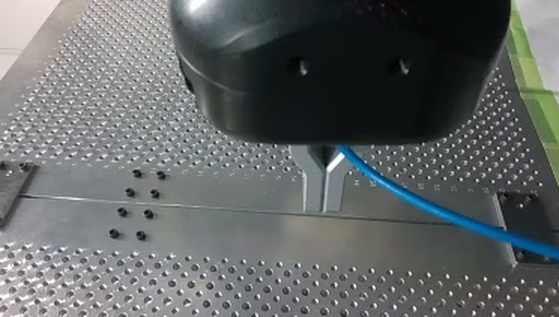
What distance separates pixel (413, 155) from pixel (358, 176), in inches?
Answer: 3in
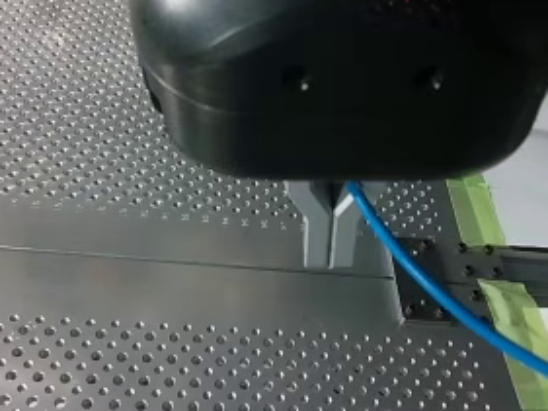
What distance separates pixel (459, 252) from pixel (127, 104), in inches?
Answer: 16in
